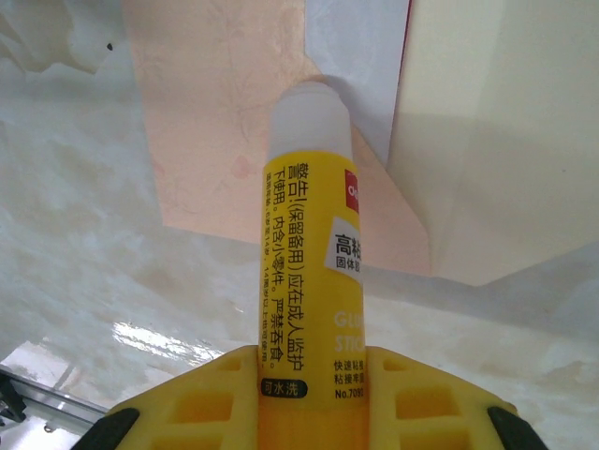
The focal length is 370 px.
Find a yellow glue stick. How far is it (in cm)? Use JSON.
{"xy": [313, 407], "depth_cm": 6.4}
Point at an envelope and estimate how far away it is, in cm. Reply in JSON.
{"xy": [215, 61], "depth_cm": 11.6}
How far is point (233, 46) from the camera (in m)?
0.112
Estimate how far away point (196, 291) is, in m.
0.183
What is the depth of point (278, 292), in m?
0.076
